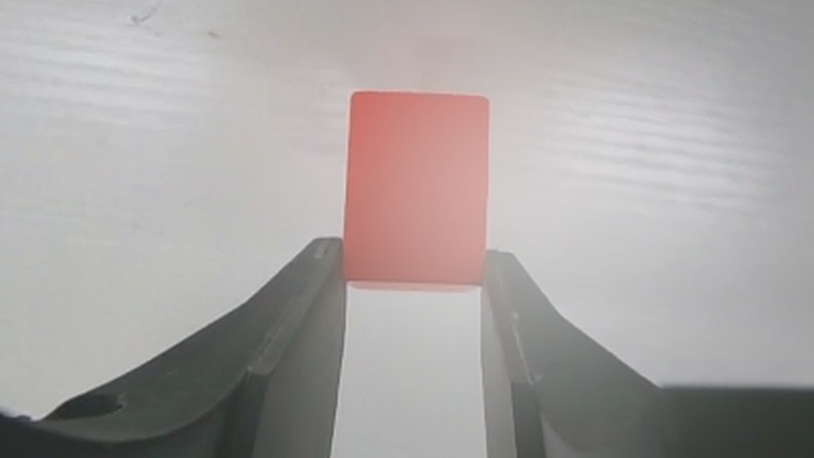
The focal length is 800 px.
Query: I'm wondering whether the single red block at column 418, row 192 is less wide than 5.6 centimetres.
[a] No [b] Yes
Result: [b]
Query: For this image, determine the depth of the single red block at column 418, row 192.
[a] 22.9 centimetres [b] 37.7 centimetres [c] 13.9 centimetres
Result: [c]
